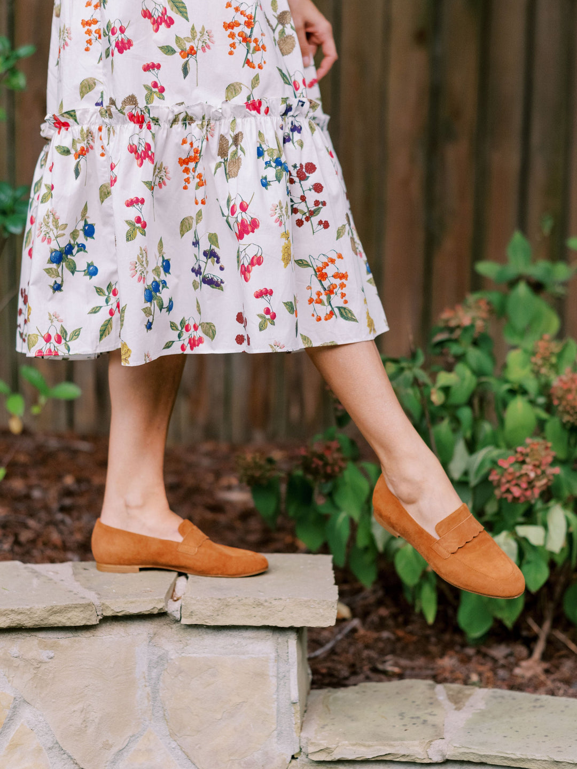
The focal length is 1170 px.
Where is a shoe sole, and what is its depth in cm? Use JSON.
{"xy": [165, 567], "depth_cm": 171.3}
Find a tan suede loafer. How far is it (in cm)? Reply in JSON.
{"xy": [171, 554], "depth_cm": 169.4}
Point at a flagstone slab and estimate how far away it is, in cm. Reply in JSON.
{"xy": [267, 596], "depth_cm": 159.3}
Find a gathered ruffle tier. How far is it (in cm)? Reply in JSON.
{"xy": [193, 235], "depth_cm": 159.1}
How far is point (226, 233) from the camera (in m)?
1.58
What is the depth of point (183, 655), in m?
1.62
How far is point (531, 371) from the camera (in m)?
1.90
